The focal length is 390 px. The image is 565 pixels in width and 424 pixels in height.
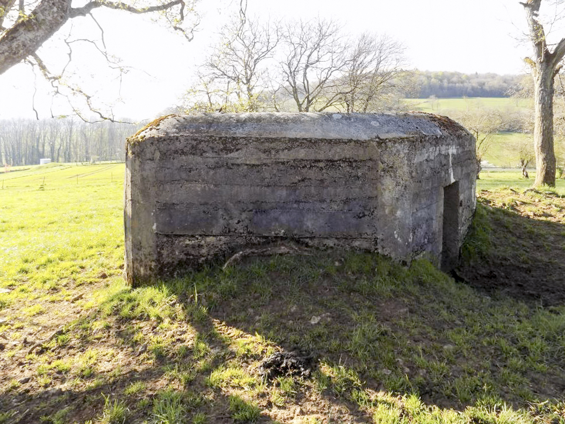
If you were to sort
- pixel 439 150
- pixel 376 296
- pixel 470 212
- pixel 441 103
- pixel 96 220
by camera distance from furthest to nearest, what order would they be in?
pixel 441 103 > pixel 96 220 > pixel 470 212 > pixel 439 150 > pixel 376 296

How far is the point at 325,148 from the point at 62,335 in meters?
3.82

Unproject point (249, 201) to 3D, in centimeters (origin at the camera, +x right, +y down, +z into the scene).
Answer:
(-43, -14, 505)

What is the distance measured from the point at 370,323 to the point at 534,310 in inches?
93.5

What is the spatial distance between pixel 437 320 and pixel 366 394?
1453mm

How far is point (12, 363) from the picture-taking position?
4.11m

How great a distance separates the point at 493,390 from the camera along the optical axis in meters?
3.17

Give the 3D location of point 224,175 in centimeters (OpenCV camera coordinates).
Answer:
(-75, -46, 503)

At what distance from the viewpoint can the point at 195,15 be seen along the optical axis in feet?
31.1

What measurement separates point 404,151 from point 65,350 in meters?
4.59

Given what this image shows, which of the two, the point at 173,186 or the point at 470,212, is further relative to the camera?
the point at 470,212

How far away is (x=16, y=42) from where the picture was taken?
574cm

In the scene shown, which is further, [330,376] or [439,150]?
[439,150]

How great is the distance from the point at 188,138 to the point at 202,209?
926mm

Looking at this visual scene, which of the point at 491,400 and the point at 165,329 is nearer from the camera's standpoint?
the point at 491,400

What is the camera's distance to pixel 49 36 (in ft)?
20.2

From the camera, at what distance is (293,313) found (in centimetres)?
426

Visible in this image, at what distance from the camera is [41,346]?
14.4 feet

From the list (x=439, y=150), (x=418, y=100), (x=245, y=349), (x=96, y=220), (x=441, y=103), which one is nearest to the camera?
(x=245, y=349)

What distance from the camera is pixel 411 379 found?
3332 millimetres

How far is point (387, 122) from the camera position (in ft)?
17.3

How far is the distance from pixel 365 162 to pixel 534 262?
13.2 ft

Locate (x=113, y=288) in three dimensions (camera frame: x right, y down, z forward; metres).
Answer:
(-2.35, 1.07, 5.44)
